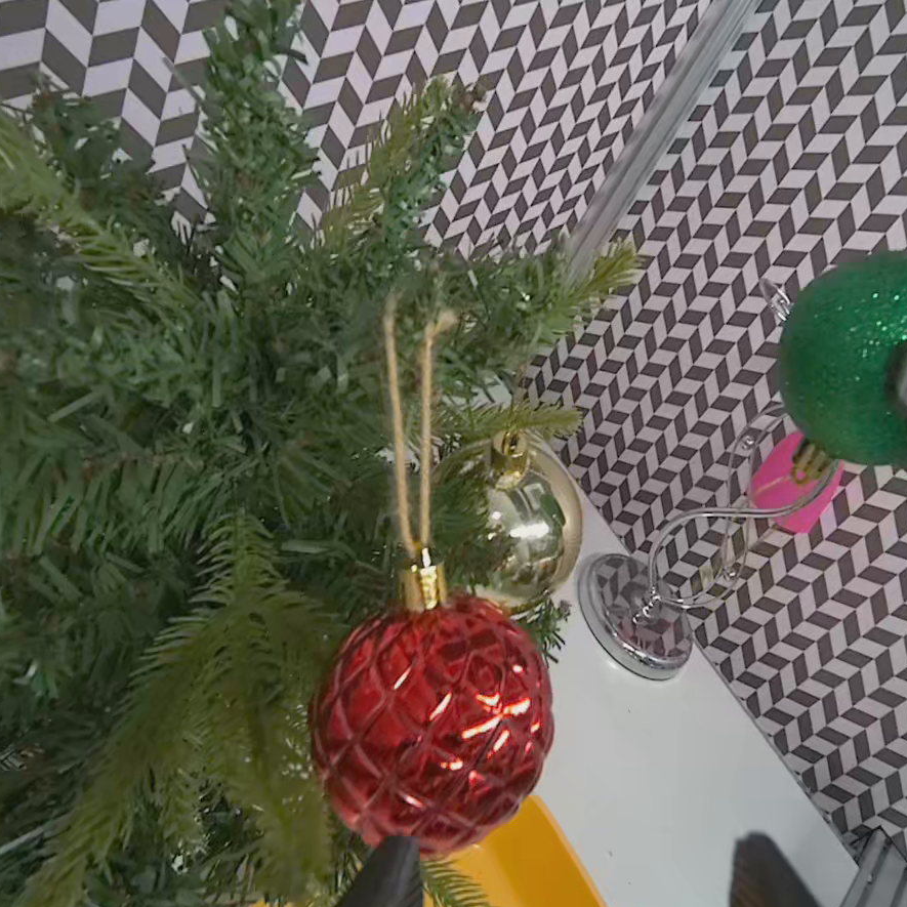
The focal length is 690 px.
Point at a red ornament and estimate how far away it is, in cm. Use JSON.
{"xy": [435, 705], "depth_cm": 14.3}
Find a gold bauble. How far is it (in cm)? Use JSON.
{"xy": [530, 496], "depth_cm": 21.9}
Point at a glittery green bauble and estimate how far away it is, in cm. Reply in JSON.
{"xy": [885, 300], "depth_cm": 18.1}
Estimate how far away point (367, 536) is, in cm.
21.6
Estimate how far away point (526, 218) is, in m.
0.774
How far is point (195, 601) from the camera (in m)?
0.195
